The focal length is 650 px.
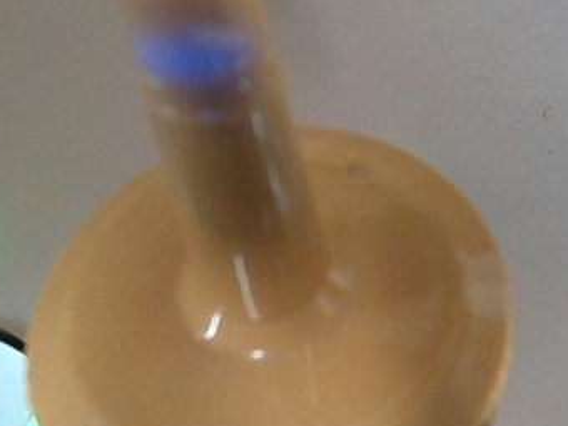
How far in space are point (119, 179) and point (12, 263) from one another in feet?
0.481

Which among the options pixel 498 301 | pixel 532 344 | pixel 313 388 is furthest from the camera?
pixel 532 344

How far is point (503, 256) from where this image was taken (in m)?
0.500

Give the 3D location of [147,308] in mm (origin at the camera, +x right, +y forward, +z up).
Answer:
(-22, 114, -16)

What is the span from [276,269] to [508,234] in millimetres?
411

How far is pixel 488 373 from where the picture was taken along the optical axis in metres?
0.104

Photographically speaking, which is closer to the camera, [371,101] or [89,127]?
[371,101]

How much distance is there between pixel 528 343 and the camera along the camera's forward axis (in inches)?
22.35

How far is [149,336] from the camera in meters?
0.110

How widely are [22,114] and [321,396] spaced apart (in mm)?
427

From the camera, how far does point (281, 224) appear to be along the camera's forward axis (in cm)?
12.1

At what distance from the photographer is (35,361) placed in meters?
0.111

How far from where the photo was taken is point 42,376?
4.27 inches

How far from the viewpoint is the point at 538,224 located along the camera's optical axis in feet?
1.554

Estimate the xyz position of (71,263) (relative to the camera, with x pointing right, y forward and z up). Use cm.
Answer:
(-3.7, 12.1, -0.9)

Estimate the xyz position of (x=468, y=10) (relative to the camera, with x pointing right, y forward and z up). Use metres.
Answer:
(0.110, 0.375, 0.121)

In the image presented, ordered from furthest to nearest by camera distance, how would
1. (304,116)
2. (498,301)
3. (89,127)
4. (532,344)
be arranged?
(532,344) > (89,127) > (304,116) > (498,301)

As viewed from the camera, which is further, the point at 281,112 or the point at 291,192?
the point at 281,112

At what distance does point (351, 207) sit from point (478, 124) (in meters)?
0.330

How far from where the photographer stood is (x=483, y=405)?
10.1 centimetres

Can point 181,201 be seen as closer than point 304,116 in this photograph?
Yes

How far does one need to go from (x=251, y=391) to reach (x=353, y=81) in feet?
1.115

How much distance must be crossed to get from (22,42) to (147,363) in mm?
381
